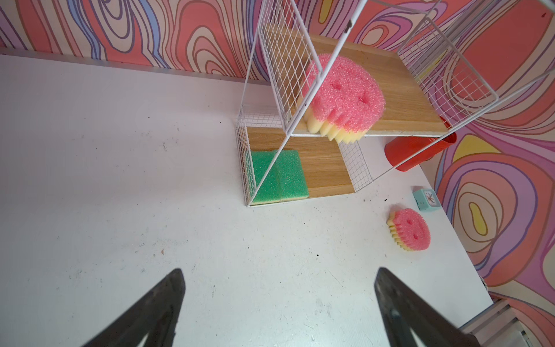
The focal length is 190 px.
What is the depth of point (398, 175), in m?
0.624
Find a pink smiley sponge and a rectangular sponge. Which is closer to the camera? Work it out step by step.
Pink smiley sponge: at (407, 224), depth ≈ 49.6 cm
Rectangular sponge: at (284, 186), depth ≈ 43.1 cm
Compare the depths: 43.1 < 49.6
Closer: rectangular sponge
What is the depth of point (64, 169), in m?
0.337
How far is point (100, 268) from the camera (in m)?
0.298
